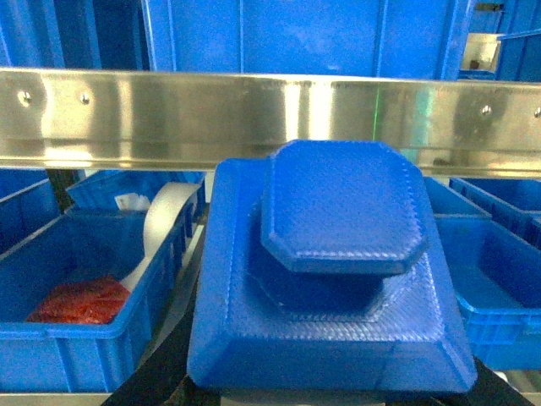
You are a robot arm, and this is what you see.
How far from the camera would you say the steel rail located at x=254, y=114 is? 32.3 cm
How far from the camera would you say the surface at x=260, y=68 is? 33.4 cm
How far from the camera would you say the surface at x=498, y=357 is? 69.2 cm
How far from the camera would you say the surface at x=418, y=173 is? 6.5 cm
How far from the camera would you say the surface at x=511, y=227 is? 110.4 cm
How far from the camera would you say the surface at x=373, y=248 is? 5.3 cm
